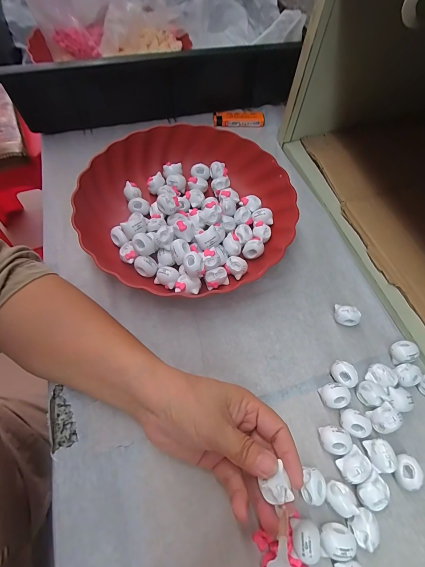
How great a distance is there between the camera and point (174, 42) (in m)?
0.549

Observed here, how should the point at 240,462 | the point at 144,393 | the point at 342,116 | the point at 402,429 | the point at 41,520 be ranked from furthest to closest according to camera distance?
the point at 342,116 > the point at 41,520 > the point at 402,429 > the point at 144,393 > the point at 240,462

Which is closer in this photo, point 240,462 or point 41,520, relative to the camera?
point 240,462

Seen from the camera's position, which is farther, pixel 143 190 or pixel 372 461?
pixel 143 190

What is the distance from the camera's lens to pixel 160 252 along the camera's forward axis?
32.5 centimetres

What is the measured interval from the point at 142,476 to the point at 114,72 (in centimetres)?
47.6

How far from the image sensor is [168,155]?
402 millimetres

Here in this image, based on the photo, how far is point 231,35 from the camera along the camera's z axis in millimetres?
535

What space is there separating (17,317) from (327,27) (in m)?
0.440

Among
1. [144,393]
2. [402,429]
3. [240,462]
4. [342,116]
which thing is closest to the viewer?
[240,462]

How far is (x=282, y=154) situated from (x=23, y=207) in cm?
144.4

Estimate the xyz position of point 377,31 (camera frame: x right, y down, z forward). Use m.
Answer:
(0.199, -0.303, 0.353)

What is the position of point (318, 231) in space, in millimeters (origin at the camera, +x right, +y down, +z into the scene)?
(136, -66, 375)

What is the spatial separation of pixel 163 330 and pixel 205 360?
5.3 centimetres

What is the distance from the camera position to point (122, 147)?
371 millimetres

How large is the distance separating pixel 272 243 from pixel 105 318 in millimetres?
203

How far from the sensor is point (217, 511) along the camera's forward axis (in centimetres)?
23.9

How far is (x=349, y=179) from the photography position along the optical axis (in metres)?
0.415

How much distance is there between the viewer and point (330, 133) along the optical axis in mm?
455

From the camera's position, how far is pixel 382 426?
0.259m

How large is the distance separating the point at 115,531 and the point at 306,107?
0.519 meters

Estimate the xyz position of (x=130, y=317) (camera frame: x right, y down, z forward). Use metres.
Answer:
(-0.088, 0.036, 0.311)

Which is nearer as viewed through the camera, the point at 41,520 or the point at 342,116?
the point at 41,520
